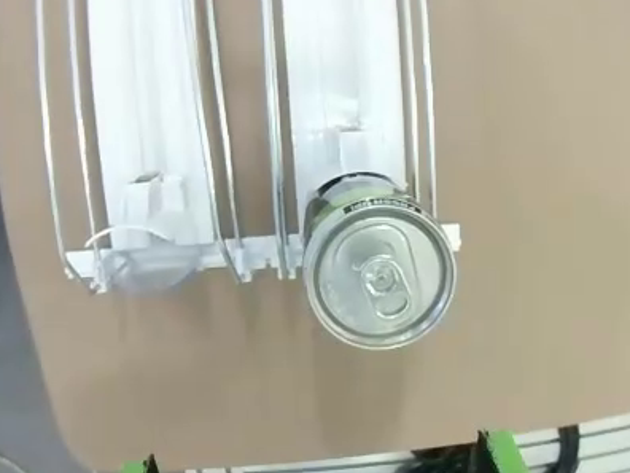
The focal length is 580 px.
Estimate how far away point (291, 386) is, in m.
0.381
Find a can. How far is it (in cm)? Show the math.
Location: (379, 261)
Edges: (304, 261), (454, 261)
Span in the image = 454 − 304 = 150 px
True span ≈ 5.4 cm
Depth = focal length × true span / span in the image = 580 × 5.4 / 150 = 20.9 cm
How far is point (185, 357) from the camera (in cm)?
37.6
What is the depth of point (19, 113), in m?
0.332
